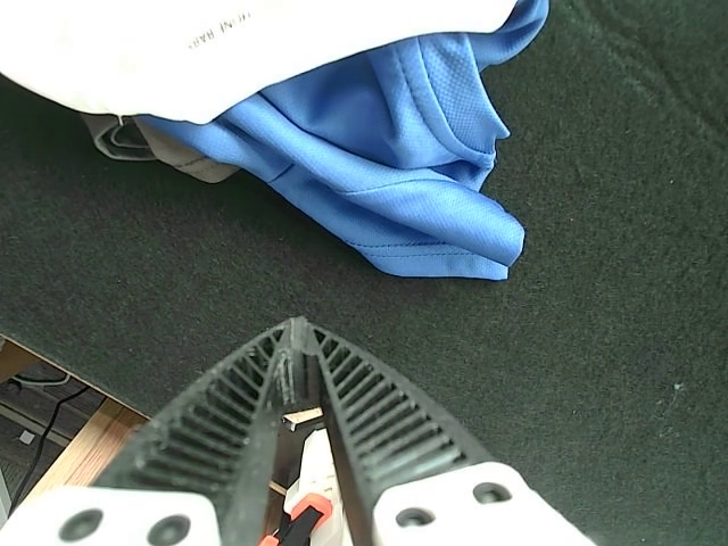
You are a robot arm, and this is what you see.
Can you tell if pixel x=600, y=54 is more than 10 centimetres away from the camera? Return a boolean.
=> true
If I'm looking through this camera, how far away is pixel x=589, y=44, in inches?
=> 10.2 inches
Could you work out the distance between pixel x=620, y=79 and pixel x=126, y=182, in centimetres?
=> 25.8 centimetres
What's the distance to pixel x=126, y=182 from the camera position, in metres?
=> 0.269 metres
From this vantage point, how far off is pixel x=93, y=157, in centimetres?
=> 26.8 centimetres
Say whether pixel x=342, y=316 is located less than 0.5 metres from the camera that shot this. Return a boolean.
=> true
